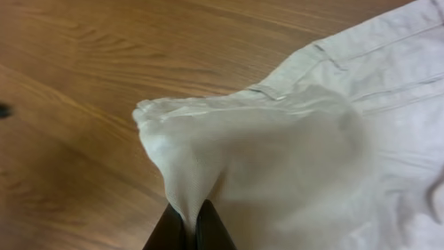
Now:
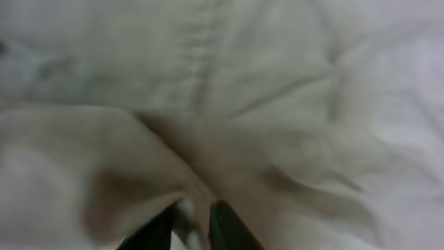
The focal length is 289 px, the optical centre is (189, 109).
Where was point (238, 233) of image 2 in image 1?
on the gripper
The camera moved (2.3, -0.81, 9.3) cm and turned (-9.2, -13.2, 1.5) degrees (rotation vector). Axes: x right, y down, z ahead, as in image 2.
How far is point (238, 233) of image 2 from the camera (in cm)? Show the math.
In image 1: it moves with the camera, so can't triangulate
Depth ~ 6.9 cm
